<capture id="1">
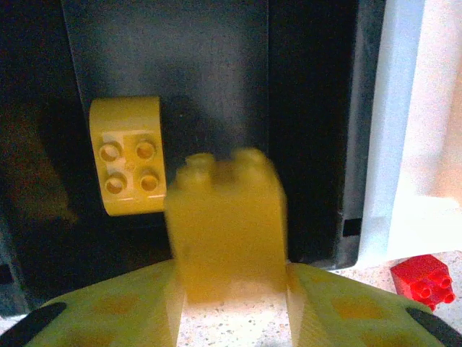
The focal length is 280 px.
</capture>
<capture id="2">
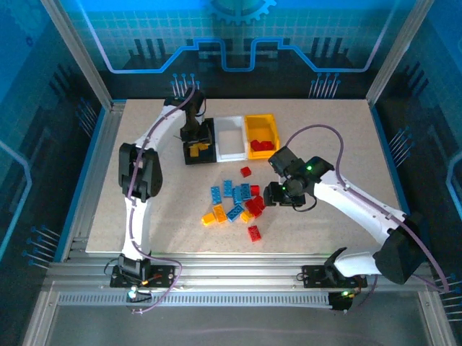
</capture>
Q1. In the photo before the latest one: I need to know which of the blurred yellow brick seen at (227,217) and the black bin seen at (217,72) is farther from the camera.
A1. the black bin

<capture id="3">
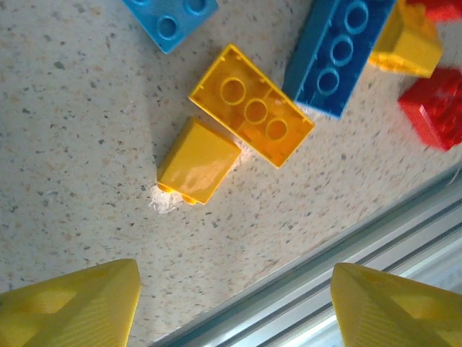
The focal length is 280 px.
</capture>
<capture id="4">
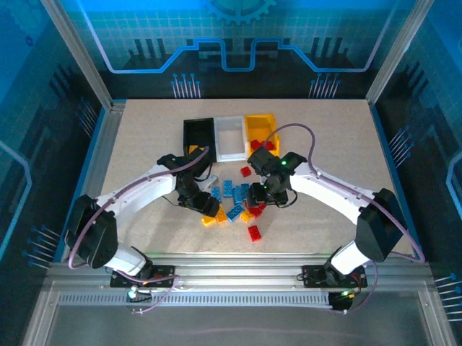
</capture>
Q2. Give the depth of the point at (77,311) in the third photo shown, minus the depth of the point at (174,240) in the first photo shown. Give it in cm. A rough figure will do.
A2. -2 cm

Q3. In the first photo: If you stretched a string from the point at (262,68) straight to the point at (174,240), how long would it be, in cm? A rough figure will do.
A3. 11 cm

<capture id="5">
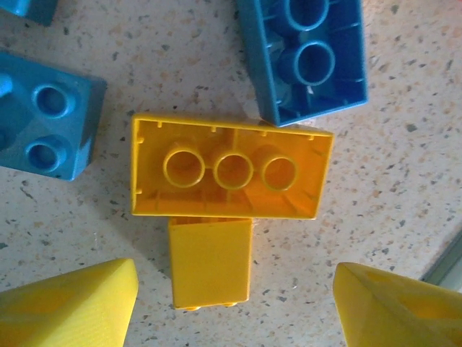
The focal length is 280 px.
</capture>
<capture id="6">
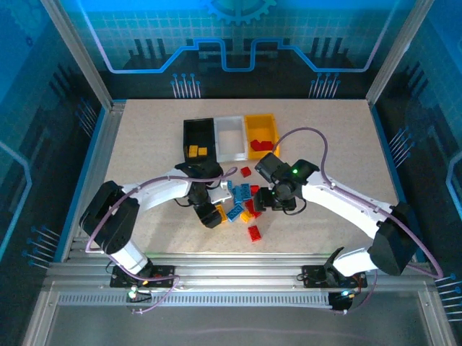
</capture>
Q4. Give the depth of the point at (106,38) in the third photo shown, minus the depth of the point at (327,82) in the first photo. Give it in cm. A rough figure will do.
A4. 4 cm

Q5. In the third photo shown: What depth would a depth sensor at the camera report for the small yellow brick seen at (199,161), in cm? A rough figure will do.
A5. 15 cm

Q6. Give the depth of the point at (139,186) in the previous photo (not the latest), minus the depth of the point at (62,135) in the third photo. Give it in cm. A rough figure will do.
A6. -5 cm

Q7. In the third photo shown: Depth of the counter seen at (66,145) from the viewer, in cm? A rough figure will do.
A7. 14 cm

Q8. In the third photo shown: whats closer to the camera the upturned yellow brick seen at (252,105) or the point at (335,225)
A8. the upturned yellow brick seen at (252,105)

